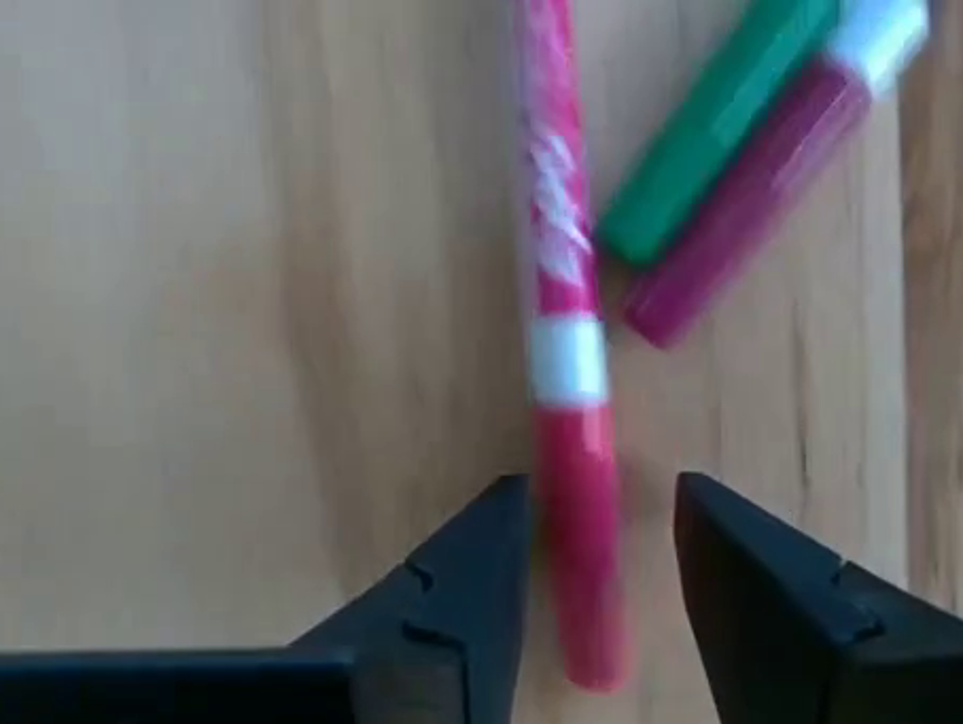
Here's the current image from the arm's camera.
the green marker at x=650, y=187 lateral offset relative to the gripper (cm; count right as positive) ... 0.5
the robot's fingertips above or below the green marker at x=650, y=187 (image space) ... below
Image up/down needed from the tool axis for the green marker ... up
